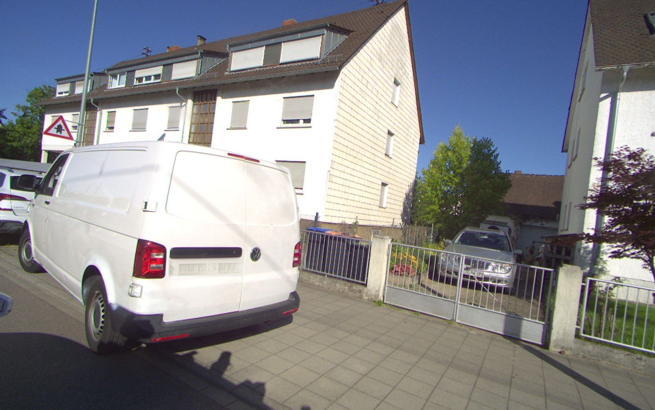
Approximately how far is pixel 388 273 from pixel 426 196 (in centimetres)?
1460

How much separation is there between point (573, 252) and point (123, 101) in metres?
25.3

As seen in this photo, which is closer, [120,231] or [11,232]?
[120,231]

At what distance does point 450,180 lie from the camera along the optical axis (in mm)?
18044

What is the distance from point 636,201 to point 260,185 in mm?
6710

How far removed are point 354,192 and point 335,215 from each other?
1.97 m

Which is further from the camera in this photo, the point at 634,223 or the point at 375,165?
the point at 375,165

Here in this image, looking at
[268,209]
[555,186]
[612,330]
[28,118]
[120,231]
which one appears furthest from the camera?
[28,118]

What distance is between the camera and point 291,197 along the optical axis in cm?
372

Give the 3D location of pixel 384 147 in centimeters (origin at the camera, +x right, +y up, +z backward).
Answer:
(294, 342, -1789)

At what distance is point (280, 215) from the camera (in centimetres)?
355

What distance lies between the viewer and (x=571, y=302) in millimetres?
4516

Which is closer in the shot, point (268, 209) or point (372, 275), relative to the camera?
point (268, 209)

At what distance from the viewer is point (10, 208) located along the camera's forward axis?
6558 millimetres

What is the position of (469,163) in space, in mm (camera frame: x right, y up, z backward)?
(7238, 2511, -17325)

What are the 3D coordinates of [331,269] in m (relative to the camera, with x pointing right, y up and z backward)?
(0.05, -1.05, -6.60)

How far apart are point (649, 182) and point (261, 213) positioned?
6.36m

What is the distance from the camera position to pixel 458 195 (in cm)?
1732

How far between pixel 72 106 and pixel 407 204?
2594cm

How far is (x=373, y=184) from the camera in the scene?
17207 mm

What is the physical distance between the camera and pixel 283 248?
3584mm

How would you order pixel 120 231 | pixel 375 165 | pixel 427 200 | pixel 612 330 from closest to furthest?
pixel 120 231 → pixel 612 330 → pixel 375 165 → pixel 427 200

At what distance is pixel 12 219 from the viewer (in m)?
6.54
